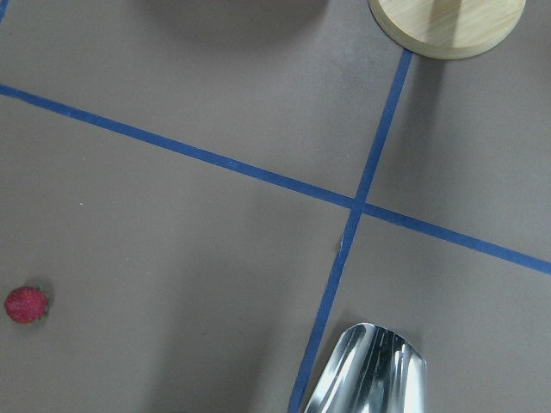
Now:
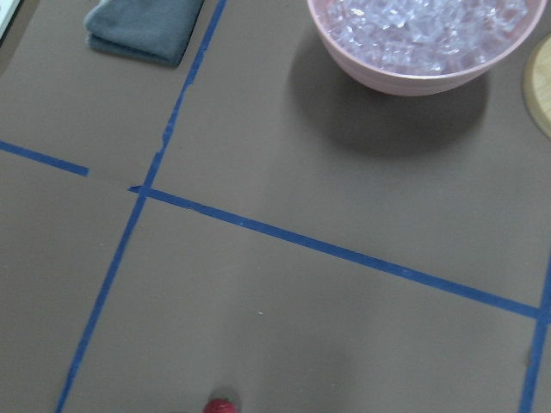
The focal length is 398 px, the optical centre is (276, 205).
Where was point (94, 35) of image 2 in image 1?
out of view
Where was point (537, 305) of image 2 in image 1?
[353, 196]
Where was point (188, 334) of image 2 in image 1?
[4, 224]
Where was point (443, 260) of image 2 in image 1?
[268, 152]
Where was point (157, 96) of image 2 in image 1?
out of view
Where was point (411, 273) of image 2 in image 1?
[236, 164]
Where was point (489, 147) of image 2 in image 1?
[325, 42]
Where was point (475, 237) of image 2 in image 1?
[301, 130]
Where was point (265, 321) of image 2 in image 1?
[85, 211]
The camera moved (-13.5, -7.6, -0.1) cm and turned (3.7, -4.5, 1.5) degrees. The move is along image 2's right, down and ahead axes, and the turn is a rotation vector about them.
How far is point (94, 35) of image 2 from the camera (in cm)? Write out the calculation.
Same point in image 1: out of view, so can't triangulate
Estimated depth ≈ 46.9 cm
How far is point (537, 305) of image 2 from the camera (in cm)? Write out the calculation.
Same point in image 1: (353, 196)
Lens distortion: small
With the camera's turn undone = (353, 196) rotated by (-3.7, 4.5, -1.5) degrees = (386, 219)
Parallax in x = 386 − 537 = -151 px
Pixels from centre = 386 − 276 = 110 px
Depth = (focal length × move right − pixels from centre × move ahead) / parallax = (398 × (-13.5) − 110 × (-0.1)) / (-151) = (-5373 − (-11)) / (-151) = -5362 / (-151) = 35.5 cm
